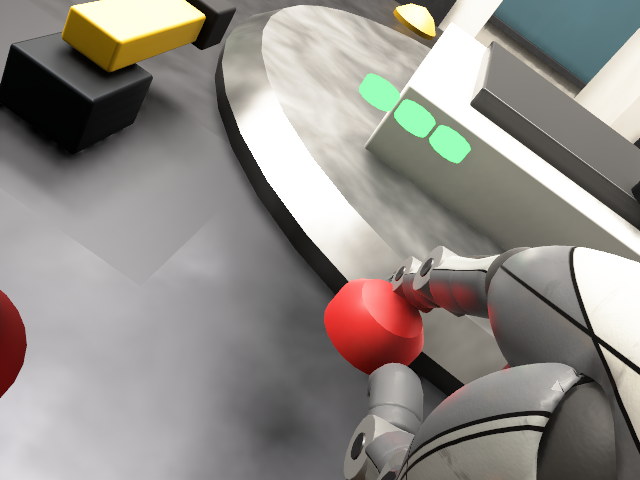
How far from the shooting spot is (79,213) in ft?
0.82

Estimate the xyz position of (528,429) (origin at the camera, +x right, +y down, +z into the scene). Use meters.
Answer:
(0.029, 0.026, 0.081)

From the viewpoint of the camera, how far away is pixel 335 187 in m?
0.32

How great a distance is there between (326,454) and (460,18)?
181.3cm

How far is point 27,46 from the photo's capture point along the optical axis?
0.847ft

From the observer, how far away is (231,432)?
214mm

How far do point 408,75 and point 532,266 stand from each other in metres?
0.46

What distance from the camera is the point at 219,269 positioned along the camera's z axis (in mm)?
272

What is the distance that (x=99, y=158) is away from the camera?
28.2 centimetres

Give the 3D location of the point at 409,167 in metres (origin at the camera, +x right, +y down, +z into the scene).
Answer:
(0.057, -0.046, 0.372)

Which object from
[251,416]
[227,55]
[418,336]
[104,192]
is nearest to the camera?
[418,336]

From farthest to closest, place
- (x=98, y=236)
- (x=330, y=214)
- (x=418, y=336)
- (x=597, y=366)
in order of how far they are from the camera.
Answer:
(x=330, y=214)
(x=98, y=236)
(x=418, y=336)
(x=597, y=366)

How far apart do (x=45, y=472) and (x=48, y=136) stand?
160mm

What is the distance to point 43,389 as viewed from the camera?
18.8 centimetres

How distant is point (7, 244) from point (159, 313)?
0.06m

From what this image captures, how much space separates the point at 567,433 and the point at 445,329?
217 mm

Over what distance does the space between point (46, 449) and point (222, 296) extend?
10.0cm

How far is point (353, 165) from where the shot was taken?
1.142 feet

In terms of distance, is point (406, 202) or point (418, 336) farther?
point (406, 202)

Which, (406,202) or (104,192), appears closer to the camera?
(104,192)

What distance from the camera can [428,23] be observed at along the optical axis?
83.1 centimetres

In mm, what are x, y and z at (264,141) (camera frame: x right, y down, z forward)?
(-32, -57, 339)

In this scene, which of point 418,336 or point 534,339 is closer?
point 534,339
